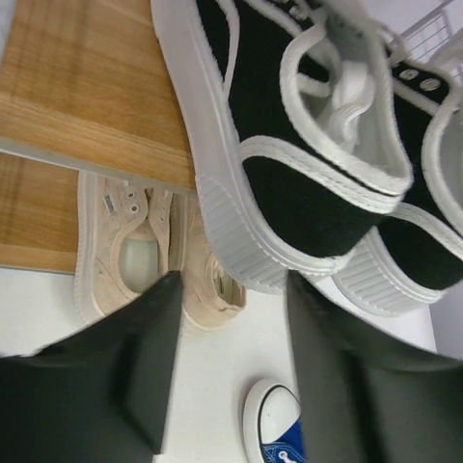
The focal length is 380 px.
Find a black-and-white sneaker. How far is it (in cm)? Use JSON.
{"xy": [301, 164], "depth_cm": 14.4}
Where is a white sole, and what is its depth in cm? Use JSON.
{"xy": [372, 282], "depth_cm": 20.9}
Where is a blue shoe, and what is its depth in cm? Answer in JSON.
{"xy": [271, 423], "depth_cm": 43.5}
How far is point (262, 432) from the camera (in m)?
0.430
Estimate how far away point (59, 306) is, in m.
0.376
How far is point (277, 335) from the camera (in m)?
0.522
